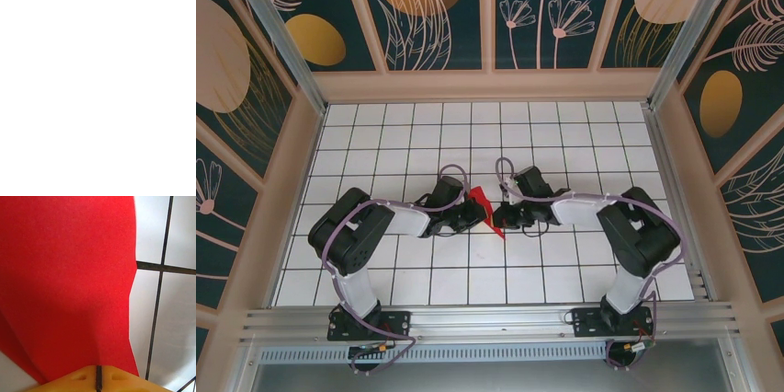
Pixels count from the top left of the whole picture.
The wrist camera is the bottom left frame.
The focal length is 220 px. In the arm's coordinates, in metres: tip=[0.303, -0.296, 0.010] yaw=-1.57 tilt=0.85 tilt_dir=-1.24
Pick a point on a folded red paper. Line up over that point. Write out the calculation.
Folded red paper: pixel (42, 262)
Spot straight below the gripper: (92, 372)
Error right in the image ≈ -0.023 m
Error up in the image ≈ 0.049 m
Image right, in the arm's axes = (cos(yaw), sin(yaw)) = (cos(-1.57), sin(-1.57)) = (0.001, -1.000)
Image up, in the arm's axes = (-sin(yaw), cos(yaw)) = (1.000, 0.001)
Move = error right × image right + error up × image up = -0.023 × (0.001, -1.000) + 0.049 × (1.000, 0.001) = (0.049, 0.023) m
New position = tip + move = (0.303, -0.296) + (0.049, 0.023) = (0.352, -0.273) m
Length of the move = √(0.049² + 0.023²) = 0.054 m
Already lined up (within 0.02 m)? 0.054 ≥ 0.02, so no
